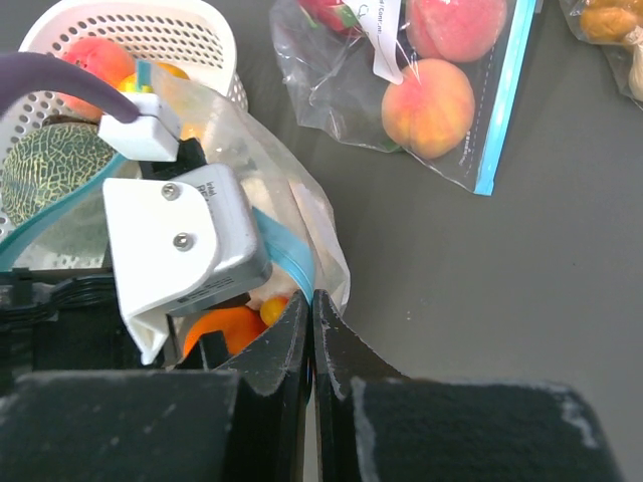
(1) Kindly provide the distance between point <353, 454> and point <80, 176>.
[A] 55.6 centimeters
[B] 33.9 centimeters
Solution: B
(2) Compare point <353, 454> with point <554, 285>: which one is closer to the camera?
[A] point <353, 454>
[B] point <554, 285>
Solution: A
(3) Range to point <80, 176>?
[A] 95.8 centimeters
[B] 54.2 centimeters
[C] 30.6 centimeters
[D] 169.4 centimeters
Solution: C
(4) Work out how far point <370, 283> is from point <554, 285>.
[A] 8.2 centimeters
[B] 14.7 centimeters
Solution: B
